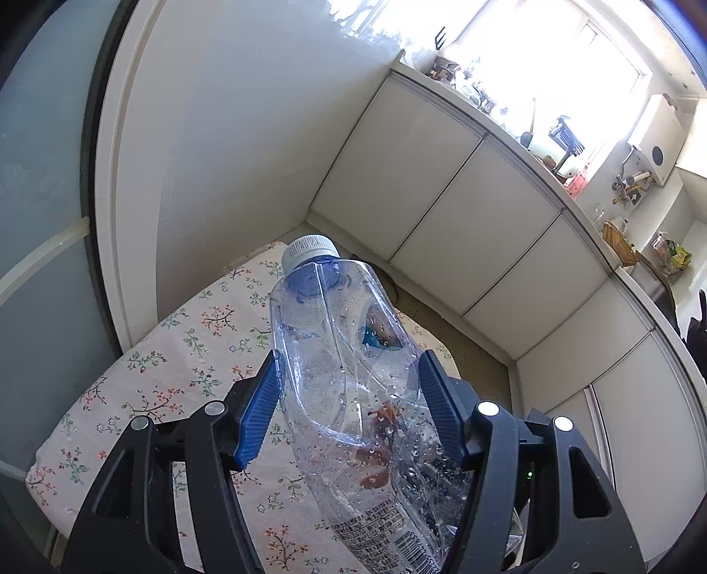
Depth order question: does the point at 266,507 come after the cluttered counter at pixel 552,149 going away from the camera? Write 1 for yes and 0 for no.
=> 0
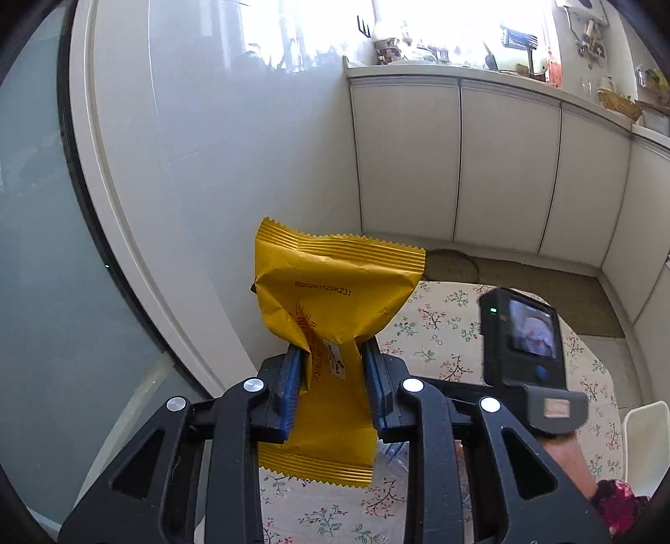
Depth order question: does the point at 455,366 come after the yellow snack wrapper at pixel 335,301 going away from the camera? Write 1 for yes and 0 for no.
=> 1
